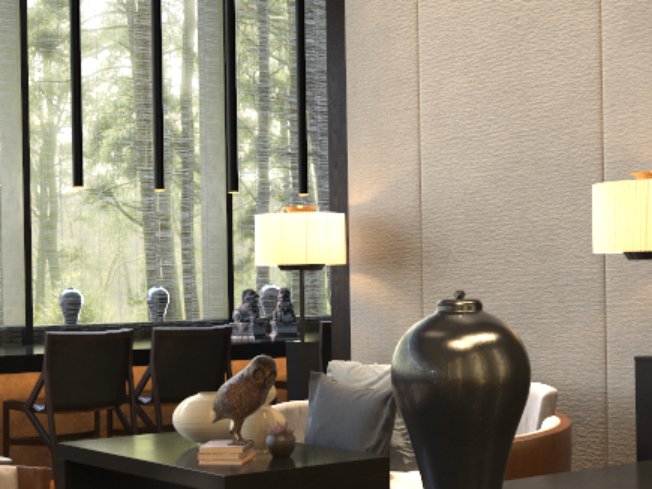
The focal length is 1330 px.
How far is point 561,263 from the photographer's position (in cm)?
469

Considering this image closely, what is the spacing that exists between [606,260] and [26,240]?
187 inches

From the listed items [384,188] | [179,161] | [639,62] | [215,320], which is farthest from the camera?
[179,161]

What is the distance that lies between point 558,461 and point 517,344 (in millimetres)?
1278

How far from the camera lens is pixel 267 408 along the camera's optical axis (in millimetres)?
4008

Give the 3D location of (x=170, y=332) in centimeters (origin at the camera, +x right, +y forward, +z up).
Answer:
(-78, 663, -44)

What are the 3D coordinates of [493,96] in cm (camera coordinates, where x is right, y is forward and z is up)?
(63, 497, 55)

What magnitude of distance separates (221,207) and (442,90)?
4253mm

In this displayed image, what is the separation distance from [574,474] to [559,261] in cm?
137

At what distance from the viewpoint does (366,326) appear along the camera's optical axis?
5589mm

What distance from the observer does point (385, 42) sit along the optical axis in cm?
549

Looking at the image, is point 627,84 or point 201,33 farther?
point 201,33

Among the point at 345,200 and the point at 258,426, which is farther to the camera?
the point at 345,200

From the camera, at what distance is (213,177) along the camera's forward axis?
9361 mm

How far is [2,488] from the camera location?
11.6 feet

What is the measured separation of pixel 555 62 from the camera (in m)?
4.72

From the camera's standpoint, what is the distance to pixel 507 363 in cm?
282

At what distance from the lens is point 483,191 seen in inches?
197

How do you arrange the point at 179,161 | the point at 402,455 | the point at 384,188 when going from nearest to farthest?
the point at 402,455 < the point at 384,188 < the point at 179,161

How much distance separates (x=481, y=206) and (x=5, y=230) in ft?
13.8

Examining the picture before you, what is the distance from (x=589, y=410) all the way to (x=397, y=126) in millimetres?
1487

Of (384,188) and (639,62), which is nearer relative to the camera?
(639,62)

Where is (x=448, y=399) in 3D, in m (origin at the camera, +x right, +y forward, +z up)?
(0.26, 2.80, -0.33)
